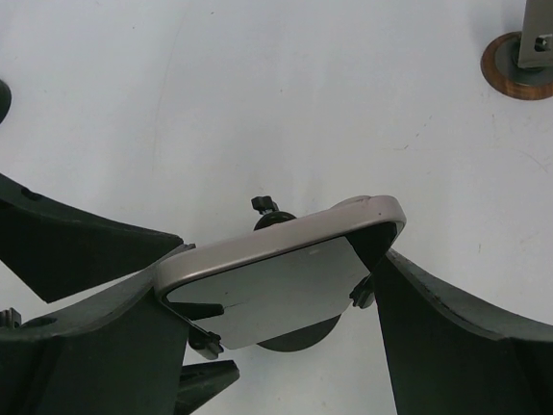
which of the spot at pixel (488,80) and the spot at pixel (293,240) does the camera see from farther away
The spot at pixel (488,80) is further away.
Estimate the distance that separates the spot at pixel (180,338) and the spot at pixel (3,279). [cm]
About 39.8 cm, straight-line.
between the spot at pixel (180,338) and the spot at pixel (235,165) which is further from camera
The spot at pixel (235,165), by depth.
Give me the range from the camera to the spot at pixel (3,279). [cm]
41.6 cm, roughly.
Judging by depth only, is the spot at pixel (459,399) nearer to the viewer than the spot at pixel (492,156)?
Yep
